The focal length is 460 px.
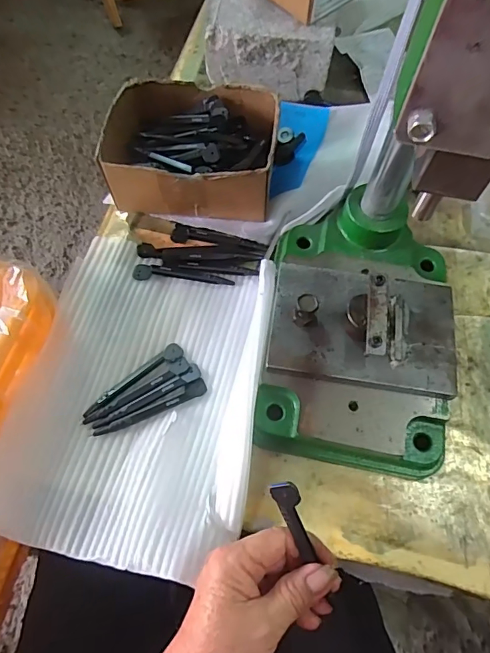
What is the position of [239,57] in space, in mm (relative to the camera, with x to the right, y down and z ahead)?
(-6, -302, 519)

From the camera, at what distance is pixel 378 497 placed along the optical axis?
1.215ft

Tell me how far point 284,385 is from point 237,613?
0.534 feet

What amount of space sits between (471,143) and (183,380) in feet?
0.926

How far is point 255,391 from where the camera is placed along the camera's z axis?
14.83 inches

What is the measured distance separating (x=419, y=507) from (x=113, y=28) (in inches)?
62.06

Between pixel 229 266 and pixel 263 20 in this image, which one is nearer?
pixel 229 266

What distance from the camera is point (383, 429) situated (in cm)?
35.7

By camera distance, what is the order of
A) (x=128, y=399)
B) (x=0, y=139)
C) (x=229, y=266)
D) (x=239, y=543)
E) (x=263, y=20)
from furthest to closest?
1. (x=0, y=139)
2. (x=263, y=20)
3. (x=229, y=266)
4. (x=128, y=399)
5. (x=239, y=543)

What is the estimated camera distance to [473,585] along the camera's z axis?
13.44 inches

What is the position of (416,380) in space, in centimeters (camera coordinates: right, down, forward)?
(13.4, 4.2, 36.1)

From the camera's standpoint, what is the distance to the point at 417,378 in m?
0.362

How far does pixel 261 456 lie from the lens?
37.9 cm

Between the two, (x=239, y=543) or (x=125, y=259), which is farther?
(x=125, y=259)

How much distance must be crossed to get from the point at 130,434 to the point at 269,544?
0.506 feet

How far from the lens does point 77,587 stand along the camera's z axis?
0.437m

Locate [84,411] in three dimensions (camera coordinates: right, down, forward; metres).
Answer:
(-0.134, 0.071, 0.386)

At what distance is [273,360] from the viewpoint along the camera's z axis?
366mm

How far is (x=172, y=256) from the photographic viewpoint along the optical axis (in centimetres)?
44.9

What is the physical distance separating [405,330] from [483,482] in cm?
13.9

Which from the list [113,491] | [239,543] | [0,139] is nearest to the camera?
[239,543]

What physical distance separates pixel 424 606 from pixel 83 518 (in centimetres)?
71.6

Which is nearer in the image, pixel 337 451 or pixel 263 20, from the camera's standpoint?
pixel 337 451
